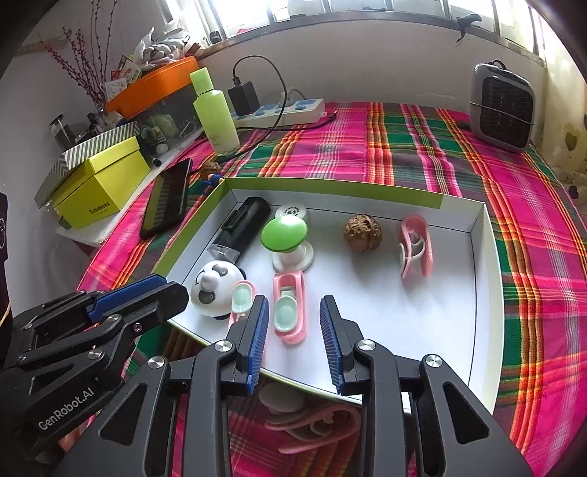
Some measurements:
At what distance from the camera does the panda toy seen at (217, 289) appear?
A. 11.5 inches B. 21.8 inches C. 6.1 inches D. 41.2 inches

C.

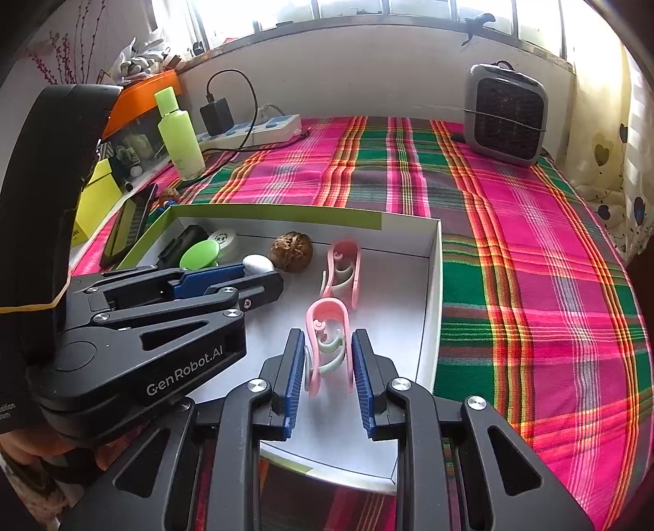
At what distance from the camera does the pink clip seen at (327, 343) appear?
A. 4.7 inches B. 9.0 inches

A.

